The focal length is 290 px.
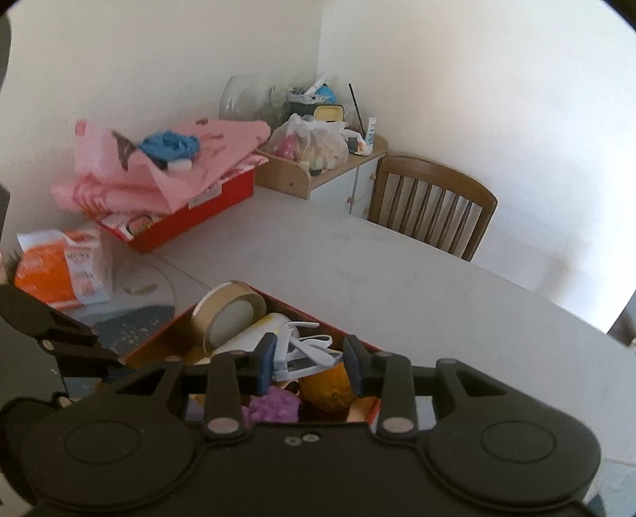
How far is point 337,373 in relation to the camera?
0.22 m

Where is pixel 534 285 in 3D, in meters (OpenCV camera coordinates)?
(0.920, 0.057, 0.961)

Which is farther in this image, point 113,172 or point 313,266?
point 313,266

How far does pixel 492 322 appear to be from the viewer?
360 millimetres

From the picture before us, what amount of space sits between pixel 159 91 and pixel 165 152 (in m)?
0.30

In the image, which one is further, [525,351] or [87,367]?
[525,351]

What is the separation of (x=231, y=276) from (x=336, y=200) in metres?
0.47

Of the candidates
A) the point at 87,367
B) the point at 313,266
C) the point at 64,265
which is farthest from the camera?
the point at 313,266

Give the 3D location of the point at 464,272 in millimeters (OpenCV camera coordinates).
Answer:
(259, 1, 451)

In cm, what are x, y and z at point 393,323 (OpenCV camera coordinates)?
(10.1, 6.4, 34.8)

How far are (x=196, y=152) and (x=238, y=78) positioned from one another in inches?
13.13

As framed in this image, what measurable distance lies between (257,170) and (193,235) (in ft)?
0.81

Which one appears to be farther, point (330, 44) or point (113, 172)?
point (330, 44)

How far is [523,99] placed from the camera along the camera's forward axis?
0.68 metres

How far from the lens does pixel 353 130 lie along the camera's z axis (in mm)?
924

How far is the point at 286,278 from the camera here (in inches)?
15.61

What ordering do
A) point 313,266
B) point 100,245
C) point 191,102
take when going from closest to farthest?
point 100,245
point 313,266
point 191,102

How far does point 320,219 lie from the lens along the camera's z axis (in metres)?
0.54

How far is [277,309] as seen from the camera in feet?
0.92

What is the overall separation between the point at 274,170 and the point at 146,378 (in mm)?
591

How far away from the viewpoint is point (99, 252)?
0.30 meters

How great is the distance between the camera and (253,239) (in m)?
0.46

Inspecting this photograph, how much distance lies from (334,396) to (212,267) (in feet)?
0.86
